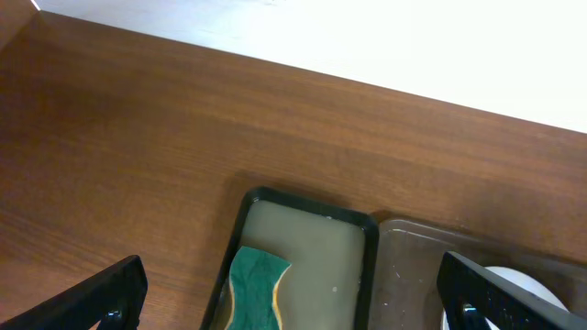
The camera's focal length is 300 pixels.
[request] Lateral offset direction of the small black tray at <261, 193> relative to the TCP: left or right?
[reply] left
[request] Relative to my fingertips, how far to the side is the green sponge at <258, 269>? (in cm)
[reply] left by 4.5 cm
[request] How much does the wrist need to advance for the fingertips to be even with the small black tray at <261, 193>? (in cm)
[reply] 29.9 cm
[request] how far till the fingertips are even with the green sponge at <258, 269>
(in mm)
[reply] 204 mm
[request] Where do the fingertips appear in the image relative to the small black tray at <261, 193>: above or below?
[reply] below
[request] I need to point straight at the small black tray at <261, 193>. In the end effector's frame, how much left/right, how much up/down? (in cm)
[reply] left by 4.7 cm, down by 15.4 cm
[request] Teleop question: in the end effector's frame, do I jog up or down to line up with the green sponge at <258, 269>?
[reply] down
